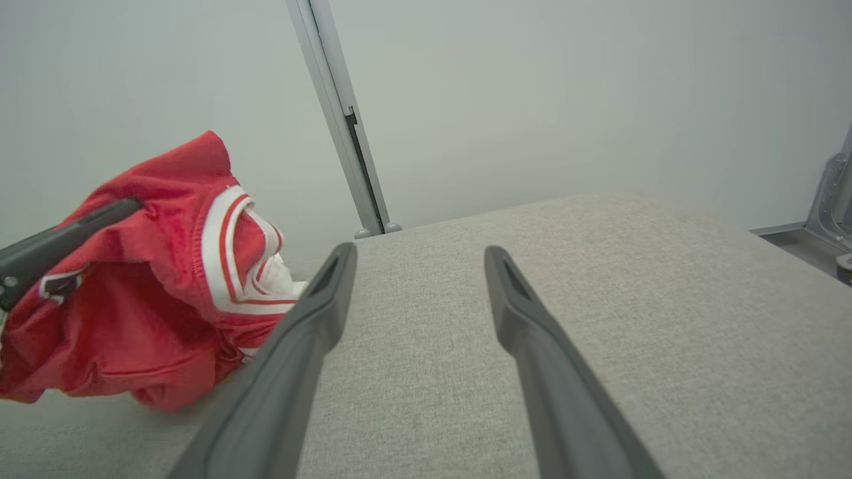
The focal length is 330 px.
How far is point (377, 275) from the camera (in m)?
0.338
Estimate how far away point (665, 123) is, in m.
0.615
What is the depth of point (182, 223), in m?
0.197
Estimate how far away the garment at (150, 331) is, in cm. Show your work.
True span ≈ 14.1 cm
Edge pixels: (74, 211), (194, 400)
Span in pixels = √((194 − 74)² + (400 − 211)²) = 224 px
Depth = focal length × true span / span in pixels = 330 × 14.1 / 224 = 20.8 cm
